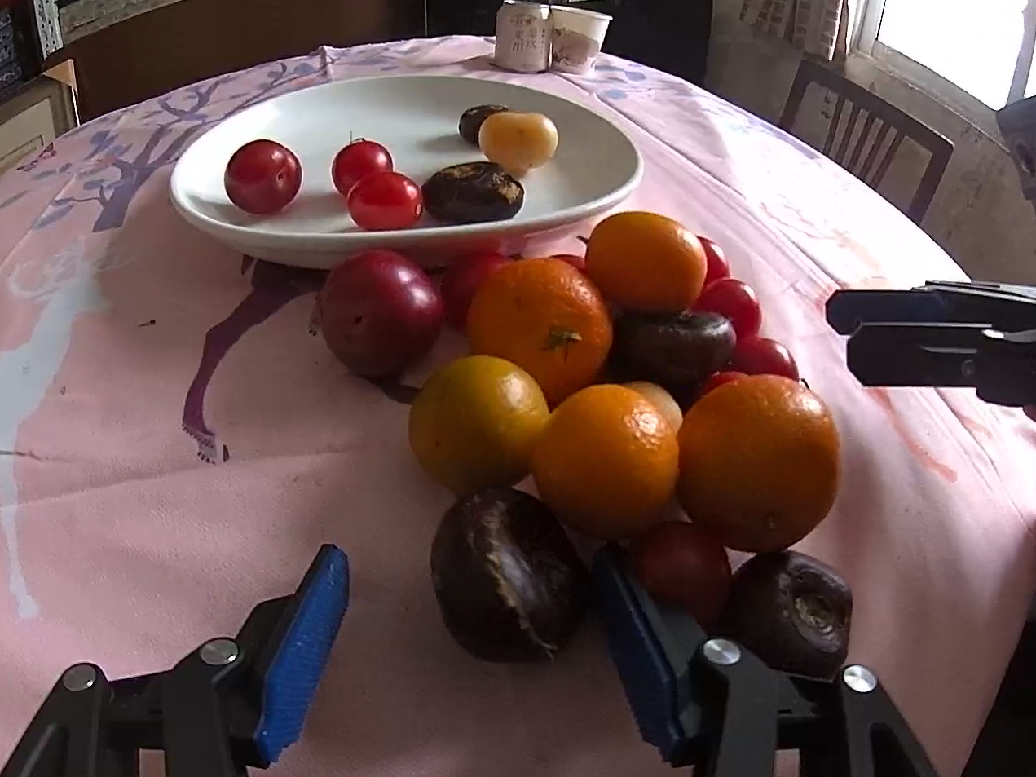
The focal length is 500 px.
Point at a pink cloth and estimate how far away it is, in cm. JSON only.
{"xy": [142, 451], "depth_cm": 14.5}
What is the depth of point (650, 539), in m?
0.108
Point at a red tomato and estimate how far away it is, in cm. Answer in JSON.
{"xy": [382, 200], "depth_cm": 19.1}
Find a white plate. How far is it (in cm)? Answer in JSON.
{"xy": [409, 112], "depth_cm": 30.9}
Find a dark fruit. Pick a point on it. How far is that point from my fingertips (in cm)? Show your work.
Where the fingertips would meet: at (467, 561), depth: about 13.1 cm
Dark fruit: at (513, 587), depth: about 10.2 cm
Forward = object depth - fingertip depth = 10.2 - 13.1 = -2.9 cm
Right of the fingertips: about 1.0 cm
Down from the fingertips: about -0.2 cm
Straight-line distance = sqrt(forward^2 + right^2 + down^2) = sqrt((-2.9)^2 + 1.0^2 + (-0.2)^2) = 3.1 cm
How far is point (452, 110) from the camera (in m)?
0.310
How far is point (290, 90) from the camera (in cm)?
41.0
